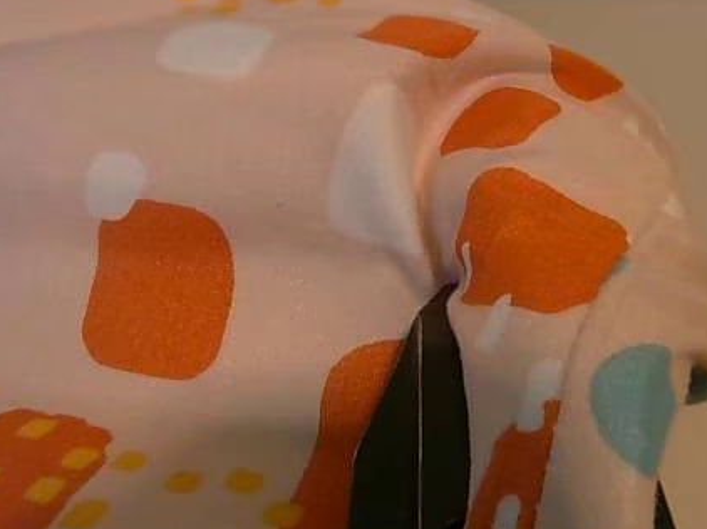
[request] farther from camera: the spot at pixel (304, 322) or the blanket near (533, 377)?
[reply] The spot at pixel (304, 322) is the farther one.
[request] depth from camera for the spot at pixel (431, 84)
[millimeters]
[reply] Approximately 110 millimeters.
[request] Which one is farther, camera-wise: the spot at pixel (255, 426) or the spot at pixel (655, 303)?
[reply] the spot at pixel (255, 426)
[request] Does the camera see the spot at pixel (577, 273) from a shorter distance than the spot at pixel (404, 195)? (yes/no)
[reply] Yes
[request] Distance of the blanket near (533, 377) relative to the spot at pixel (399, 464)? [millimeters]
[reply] It's about 16 millimeters.
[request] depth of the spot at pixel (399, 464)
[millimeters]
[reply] Somewhere near 69 millimeters.
